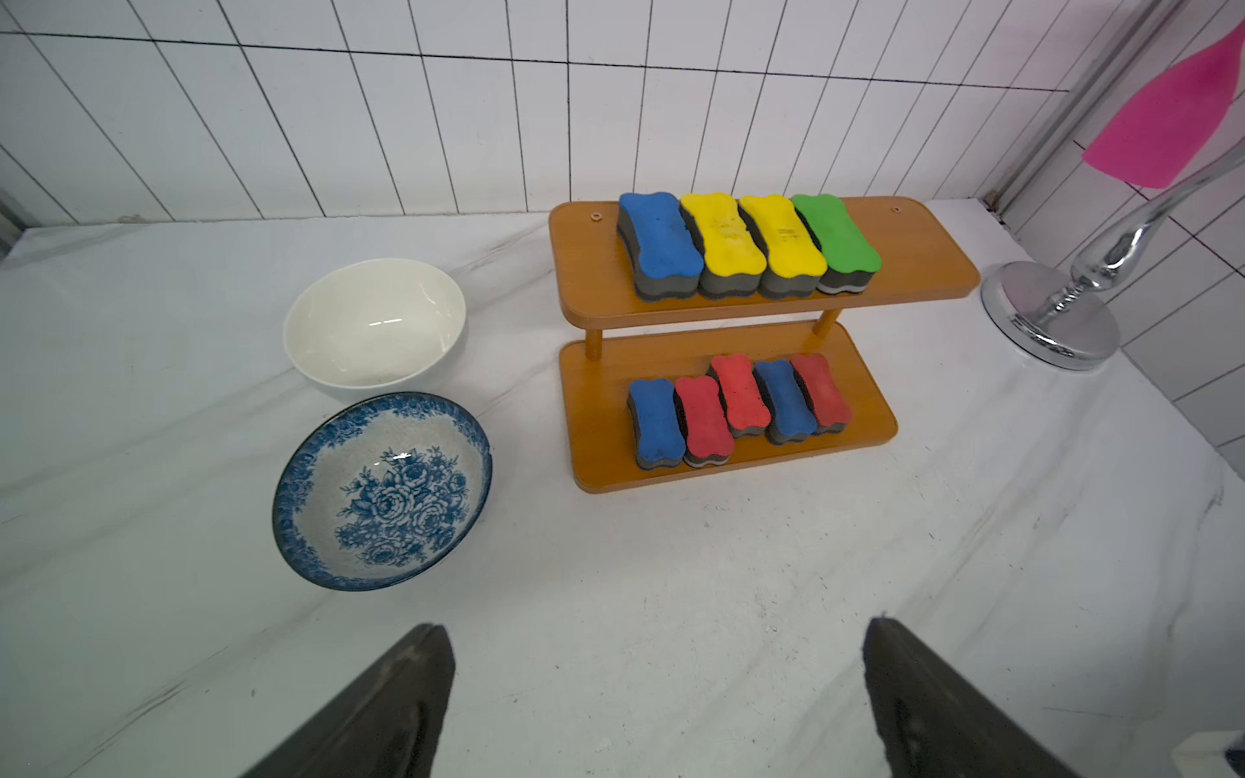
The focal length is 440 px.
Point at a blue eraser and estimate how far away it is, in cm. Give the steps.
Location: (655, 236)
Edge pixels: (629, 254), (691, 235)
Size in the image = sqrt((691 - 629)^2 + (254 - 235)^2) = 65 px
Real size ≈ 3.7 cm
Depth = focal length * real size / size in the image = 440 * 3.7 / 65 = 25.0 cm
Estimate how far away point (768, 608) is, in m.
0.308
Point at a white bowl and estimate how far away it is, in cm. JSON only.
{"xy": [374, 330], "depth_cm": 35.8}
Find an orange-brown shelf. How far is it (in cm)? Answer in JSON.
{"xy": [930, 264], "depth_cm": 30.5}
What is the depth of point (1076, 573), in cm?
35.5
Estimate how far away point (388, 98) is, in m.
0.409
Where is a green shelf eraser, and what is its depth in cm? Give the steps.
Location: (835, 236)
Edge pixels: (826, 194), (854, 293)
Size in the image = sqrt((854 - 826)^2 + (293 - 194)^2) = 103 px
Real size ≈ 7.0 cm
Depth = focal length * real size / size in the image = 440 * 7.0 / 103 = 29.9 cm
